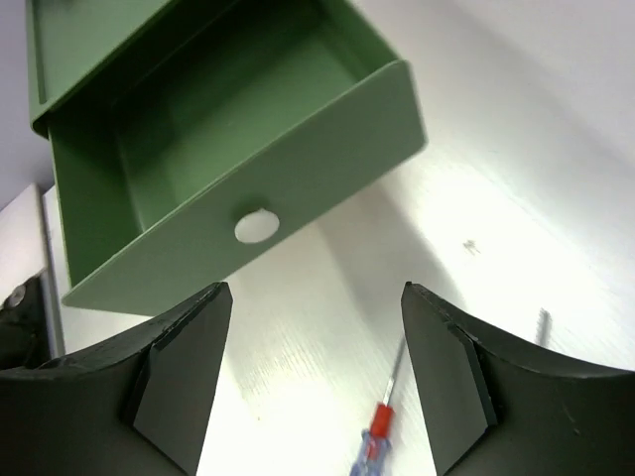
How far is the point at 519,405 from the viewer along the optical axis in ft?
0.201

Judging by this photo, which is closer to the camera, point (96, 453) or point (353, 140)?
point (96, 453)

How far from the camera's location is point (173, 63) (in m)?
0.302

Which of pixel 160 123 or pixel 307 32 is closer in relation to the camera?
pixel 307 32

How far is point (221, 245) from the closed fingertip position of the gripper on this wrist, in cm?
6.9

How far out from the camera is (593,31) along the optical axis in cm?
33.7

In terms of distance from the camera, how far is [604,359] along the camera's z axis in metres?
0.252

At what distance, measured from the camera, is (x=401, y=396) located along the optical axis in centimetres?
29.7

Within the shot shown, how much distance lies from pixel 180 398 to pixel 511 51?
0.406m

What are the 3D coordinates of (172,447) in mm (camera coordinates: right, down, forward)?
(-34, 51, 93)

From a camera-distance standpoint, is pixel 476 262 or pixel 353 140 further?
pixel 476 262

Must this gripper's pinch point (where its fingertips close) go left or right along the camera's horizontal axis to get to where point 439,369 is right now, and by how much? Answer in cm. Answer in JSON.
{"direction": "right", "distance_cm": 3.3}

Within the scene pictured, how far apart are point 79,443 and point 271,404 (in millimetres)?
299

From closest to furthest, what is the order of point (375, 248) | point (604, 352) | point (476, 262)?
1. point (604, 352)
2. point (476, 262)
3. point (375, 248)

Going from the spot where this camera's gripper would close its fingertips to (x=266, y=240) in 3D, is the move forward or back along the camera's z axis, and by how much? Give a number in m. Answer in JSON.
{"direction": "forward", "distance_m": 0.062}

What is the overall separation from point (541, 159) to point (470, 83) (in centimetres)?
10.4

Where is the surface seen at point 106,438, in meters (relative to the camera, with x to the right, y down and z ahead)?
(-0.035, 0.034, 0.065)

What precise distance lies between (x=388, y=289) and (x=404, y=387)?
0.078 m

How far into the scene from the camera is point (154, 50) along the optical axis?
29.7 cm

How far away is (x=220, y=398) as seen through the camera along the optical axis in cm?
35.9

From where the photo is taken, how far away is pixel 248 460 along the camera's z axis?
327mm

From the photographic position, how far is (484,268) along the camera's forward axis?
0.304 metres

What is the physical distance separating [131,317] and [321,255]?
238 mm

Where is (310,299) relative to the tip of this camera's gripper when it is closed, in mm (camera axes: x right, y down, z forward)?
(-4, 37, 209)

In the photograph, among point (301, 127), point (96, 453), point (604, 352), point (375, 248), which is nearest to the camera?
point (96, 453)

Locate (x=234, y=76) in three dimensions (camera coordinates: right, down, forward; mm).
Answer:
(-55, -112, 272)

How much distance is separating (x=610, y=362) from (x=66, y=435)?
0.304m
